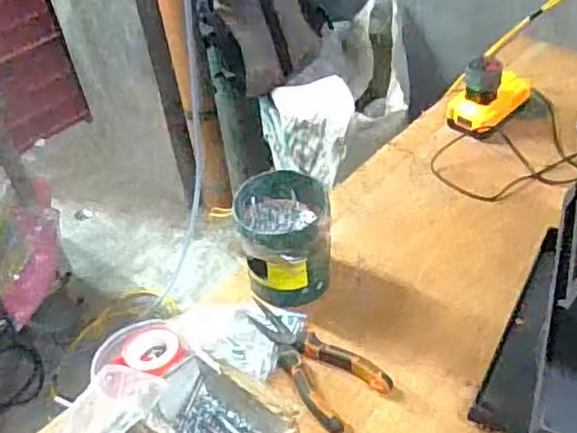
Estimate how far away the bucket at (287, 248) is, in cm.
80.6
